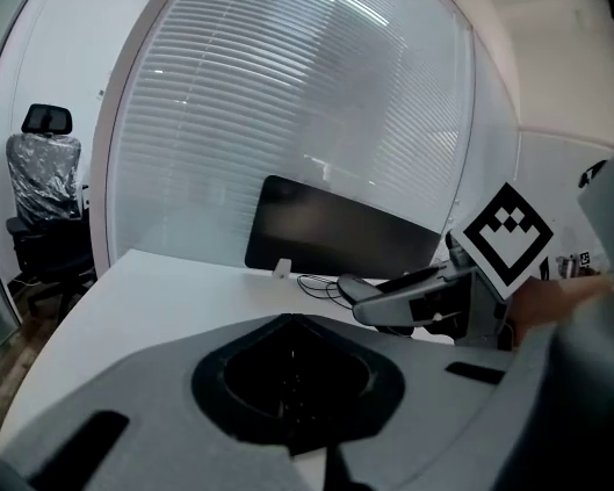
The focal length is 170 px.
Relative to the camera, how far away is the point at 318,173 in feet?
1.443

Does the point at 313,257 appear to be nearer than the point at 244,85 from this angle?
No

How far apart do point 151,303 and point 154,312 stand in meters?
0.024

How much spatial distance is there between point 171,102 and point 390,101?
2.011ft

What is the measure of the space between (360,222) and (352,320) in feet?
0.877

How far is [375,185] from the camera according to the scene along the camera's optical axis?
0.516 metres

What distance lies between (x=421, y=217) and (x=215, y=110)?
31.10 inches

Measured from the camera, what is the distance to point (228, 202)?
0.385m

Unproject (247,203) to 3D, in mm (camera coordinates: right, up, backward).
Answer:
(-144, 102, -403)

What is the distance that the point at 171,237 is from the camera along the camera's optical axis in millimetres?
362

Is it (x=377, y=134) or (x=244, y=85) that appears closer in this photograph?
(x=244, y=85)

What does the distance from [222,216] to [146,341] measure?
304 mm

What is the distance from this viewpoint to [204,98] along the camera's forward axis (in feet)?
0.900

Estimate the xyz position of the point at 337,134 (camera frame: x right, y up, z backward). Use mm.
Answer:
(86, 296, -414)

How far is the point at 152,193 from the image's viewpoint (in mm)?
310

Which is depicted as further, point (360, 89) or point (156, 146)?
point (360, 89)

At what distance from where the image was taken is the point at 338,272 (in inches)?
21.55

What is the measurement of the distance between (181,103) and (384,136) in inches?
22.09

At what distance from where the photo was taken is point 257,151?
366 mm

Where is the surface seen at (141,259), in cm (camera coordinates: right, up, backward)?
(-38.5, -4.0, -30.9)

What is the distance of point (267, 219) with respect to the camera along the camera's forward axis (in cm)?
39.6
